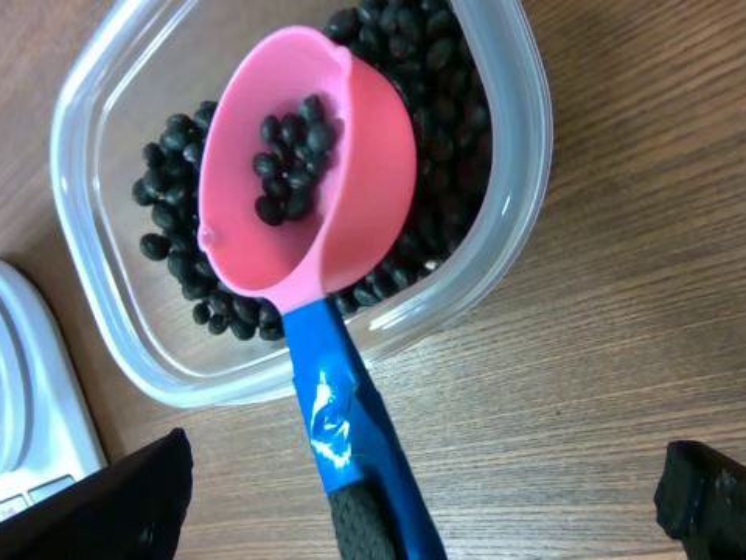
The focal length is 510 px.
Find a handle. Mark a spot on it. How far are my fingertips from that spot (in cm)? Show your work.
Where the fingertips would meet: at (431, 464), depth ≈ 9.5 cm
Handle: at (364, 467), depth ≈ 10.0 cm
Ahead = object depth − fingertip depth = 10.0 − 9.5 = 0.5 cm
Right of the fingertips ≈ -1.3 cm
Down from the fingertips ≈ 0.3 cm
Distance = √(ahead² + right² + down²) = √(0.5² + (-1.3)² + 0.3²) = 1.4 cm
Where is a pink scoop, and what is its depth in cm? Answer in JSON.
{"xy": [364, 187], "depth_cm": 12.2}
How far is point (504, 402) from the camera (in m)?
0.185
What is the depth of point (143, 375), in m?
0.161
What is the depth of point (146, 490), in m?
0.081
